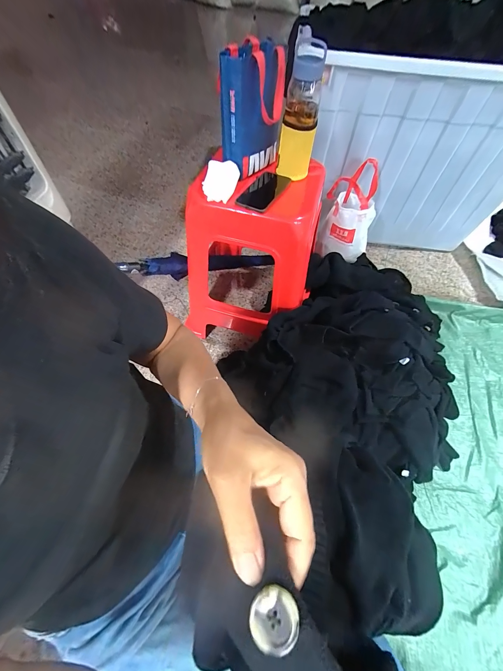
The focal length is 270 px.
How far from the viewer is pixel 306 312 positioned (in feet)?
2.50

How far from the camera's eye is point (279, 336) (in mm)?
736

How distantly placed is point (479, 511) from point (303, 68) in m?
1.10

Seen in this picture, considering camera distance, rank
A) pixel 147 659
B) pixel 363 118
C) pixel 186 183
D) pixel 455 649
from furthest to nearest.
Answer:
pixel 186 183 > pixel 363 118 > pixel 455 649 > pixel 147 659

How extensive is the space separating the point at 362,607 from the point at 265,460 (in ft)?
0.87

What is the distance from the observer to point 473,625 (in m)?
0.58

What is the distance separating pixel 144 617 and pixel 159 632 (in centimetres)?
2.5

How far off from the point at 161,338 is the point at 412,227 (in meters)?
1.21

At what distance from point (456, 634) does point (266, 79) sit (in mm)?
1210

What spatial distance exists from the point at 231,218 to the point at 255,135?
185 millimetres

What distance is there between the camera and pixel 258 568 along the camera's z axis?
6.52 inches

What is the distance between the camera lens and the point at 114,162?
4.814ft

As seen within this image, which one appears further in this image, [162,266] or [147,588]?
[162,266]

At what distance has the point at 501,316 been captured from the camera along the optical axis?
3.264ft

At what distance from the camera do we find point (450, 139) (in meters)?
0.87

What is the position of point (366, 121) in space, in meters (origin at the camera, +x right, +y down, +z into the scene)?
(0.369, -0.683, 0.853)

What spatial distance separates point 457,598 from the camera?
61.0 cm

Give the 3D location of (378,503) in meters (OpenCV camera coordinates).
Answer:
(0.173, 0.230, 0.366)

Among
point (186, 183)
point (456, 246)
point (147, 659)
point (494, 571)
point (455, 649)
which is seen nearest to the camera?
point (147, 659)

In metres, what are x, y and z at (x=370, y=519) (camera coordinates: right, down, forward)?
(0.156, 0.241, 0.349)

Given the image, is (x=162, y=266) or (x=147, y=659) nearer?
(x=147, y=659)

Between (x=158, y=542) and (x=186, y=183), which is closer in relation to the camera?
(x=158, y=542)

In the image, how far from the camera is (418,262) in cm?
120.2
